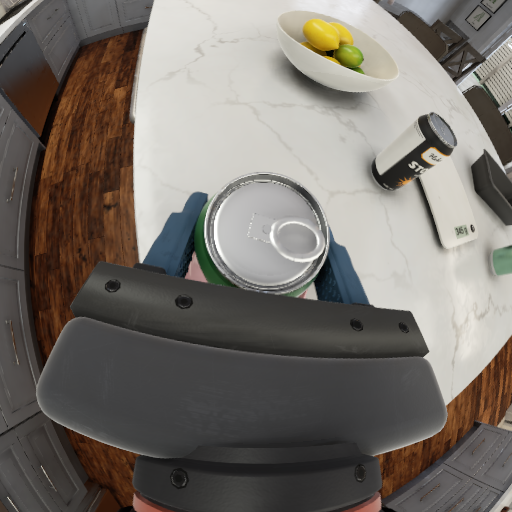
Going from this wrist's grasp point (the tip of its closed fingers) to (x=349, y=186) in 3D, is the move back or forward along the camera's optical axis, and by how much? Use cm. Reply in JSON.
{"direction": "forward", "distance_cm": 18.4}

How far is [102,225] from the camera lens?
1.13 meters

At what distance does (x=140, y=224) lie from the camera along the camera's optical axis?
0.27 meters

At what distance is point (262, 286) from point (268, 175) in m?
0.05

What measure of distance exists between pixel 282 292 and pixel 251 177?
53 mm

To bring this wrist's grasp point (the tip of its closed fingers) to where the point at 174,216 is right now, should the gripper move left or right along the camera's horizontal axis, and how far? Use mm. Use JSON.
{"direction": "left", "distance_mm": 41}

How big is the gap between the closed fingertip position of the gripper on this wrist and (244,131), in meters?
0.24

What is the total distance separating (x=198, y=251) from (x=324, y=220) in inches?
2.31

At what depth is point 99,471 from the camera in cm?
82.0

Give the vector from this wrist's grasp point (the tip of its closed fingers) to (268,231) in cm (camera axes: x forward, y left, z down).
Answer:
(-5.0, -0.4, 1.4)

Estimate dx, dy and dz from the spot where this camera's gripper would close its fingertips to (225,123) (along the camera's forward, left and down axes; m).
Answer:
(0.170, 0.048, -0.175)

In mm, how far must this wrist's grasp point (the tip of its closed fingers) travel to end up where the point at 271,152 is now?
214

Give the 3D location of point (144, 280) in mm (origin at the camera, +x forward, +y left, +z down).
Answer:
(61, 31, 7)

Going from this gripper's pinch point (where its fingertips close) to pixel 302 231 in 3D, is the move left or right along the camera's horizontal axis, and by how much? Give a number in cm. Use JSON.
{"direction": "right", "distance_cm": 1.9}

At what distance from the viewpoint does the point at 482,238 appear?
1.286 ft

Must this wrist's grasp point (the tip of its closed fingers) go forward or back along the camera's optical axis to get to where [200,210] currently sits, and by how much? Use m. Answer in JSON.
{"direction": "back", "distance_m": 0.028}

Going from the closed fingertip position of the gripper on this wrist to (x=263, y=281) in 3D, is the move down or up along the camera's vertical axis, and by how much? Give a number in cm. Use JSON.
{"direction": "down", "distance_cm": 3.5}

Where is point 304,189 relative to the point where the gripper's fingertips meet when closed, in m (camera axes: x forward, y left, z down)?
(-0.045, -0.021, -0.006)

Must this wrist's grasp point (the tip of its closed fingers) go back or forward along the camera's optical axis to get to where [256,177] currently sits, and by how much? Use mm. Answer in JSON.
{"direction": "back", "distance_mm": 45}

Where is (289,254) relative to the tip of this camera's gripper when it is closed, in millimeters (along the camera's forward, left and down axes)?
(-51, -13, 24)
